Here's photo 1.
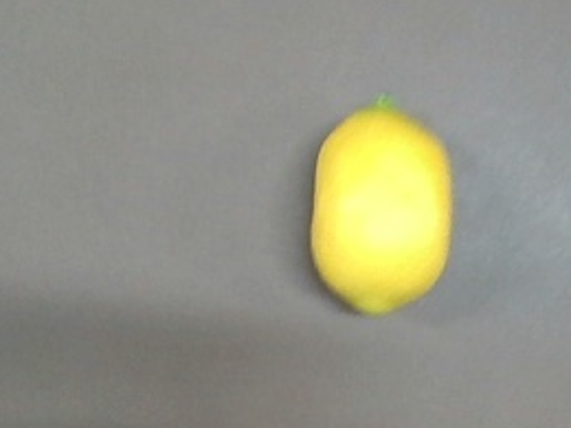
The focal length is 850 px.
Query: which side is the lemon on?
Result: right
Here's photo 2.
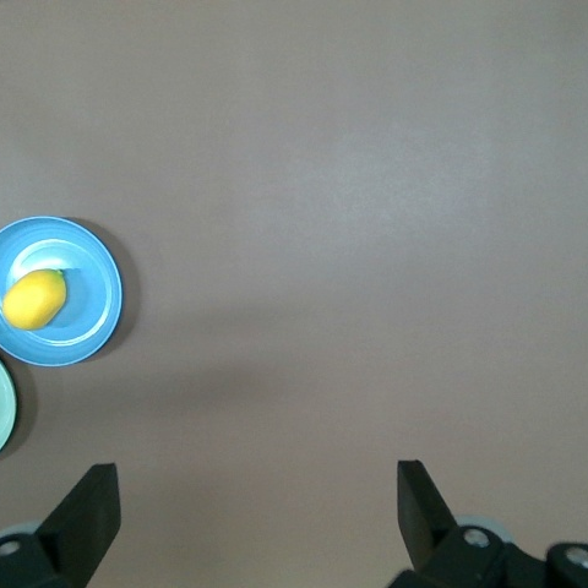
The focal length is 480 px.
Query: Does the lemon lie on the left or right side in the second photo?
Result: left
